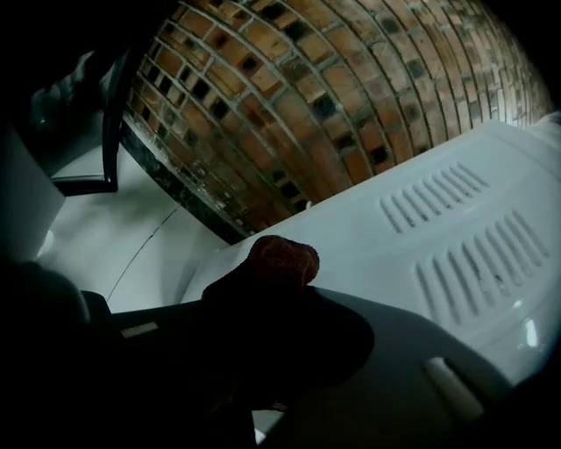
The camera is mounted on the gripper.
Q: How much distance separates the camera from the dark red cloth at 282,261?
A: 9.5 centimeters
Q: How do the spot at 220,246 and the spot at 279,178 compare, which is closer to the camera?
A: The spot at 279,178
Q: how about the spot at 308,260, is it farther than 16 centimeters from the camera
Return a boolean.
A: False
Q: please estimate depth for the spot at 236,103
A: 22.6 centimeters
Q: More than 5 centimeters between the camera and the spot at 333,274? Return a boolean.
A: True
Q: Which is the closer of the two, the spot at 228,140 or the spot at 369,181?
A: The spot at 369,181
Q: Please determine how far apart the dark red cloth at 282,261 and the spot at 228,140 are.
A: 33.0 centimeters
Q: I'm wondering how far the spot at 369,181 is from the spot at 236,103.
A: 31.0 centimeters
